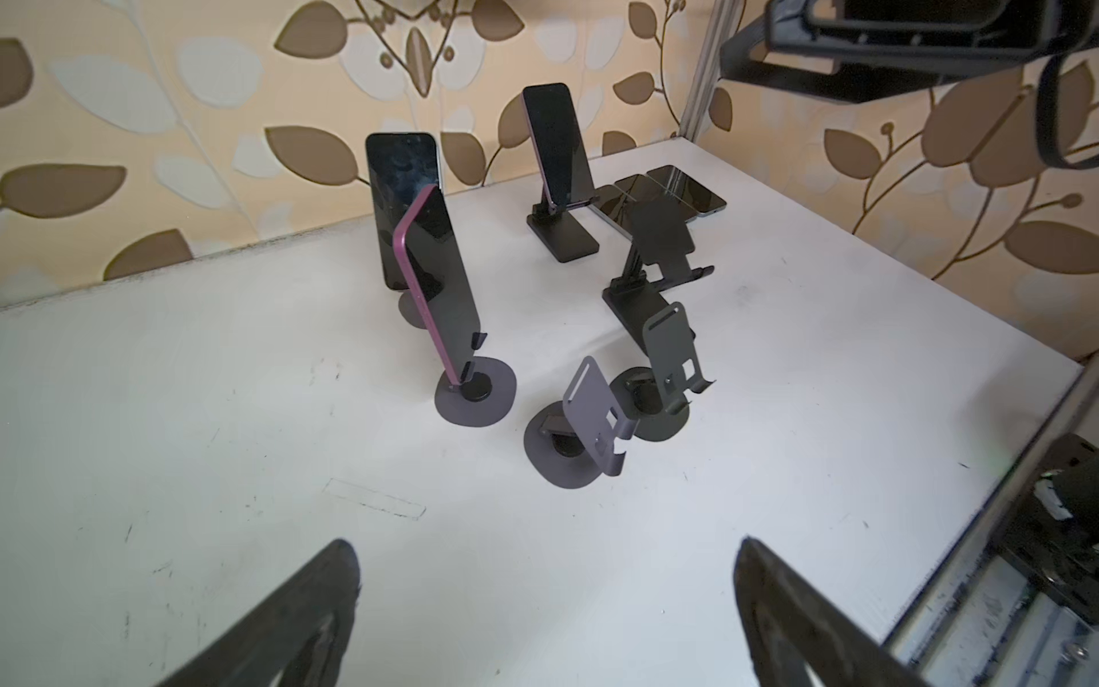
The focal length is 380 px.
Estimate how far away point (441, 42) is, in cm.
53.8
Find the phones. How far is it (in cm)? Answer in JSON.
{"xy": [442, 279], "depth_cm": 28.9}
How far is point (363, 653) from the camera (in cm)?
26.4
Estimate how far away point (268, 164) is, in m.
0.52
